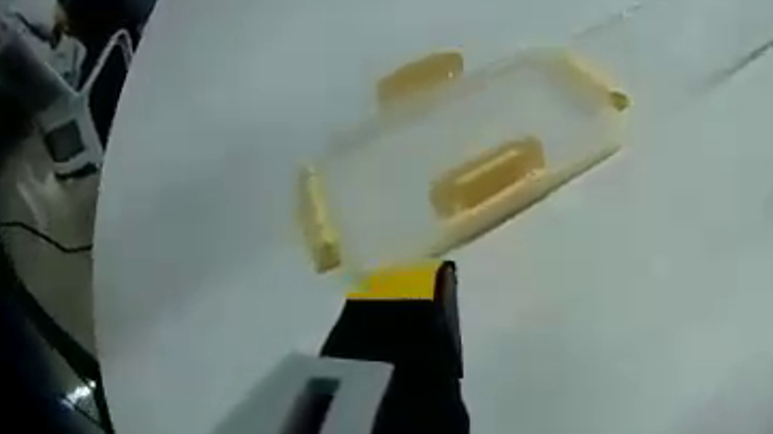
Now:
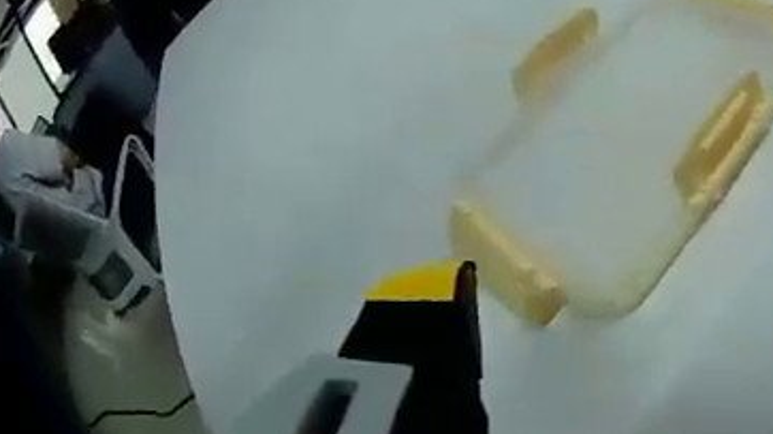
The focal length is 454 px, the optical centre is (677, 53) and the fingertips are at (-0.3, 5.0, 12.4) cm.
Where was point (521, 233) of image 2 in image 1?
[335, 203]
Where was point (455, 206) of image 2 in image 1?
[306, 168]
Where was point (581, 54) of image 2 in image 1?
[447, 88]
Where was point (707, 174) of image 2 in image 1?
[467, 206]
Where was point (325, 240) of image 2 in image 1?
[223, 168]
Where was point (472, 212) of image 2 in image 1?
[313, 175]
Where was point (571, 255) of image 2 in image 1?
[354, 231]
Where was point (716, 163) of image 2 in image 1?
[478, 200]
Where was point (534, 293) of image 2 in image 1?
[317, 242]
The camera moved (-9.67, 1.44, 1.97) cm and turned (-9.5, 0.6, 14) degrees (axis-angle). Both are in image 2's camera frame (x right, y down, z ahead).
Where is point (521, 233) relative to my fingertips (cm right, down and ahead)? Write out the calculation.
Match in image 1: (335, 203)
Lens distortion: too large to triangulate
Depth ≈ 17.9 cm
Right of the camera ≈ -6.8 cm
Down from the camera ≈ 7.9 cm
From the fingertips = (right, down, depth) - fingertips = (-6.8, 7.9, 17.9) - (-0.3, 5.0, 12.4) = (-6.5, 2.9, 5.5) cm
If I closed now, would that point be between the fingertips? no
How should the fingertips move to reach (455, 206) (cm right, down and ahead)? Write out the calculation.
Match in image 1: (306, 168)
Lens distortion: too large to triangulate
Depth ≈ 17.3 cm
Right of the camera ≈ -9.7 cm
Down from the camera ≈ 6.7 cm
From the fingertips = (right, down, depth) - fingertips = (-9.7, 6.7, 17.3) - (-0.3, 5.0, 12.4) = (-9.4, 1.7, 4.9) cm
If I closed now, would that point be between the fingertips? no
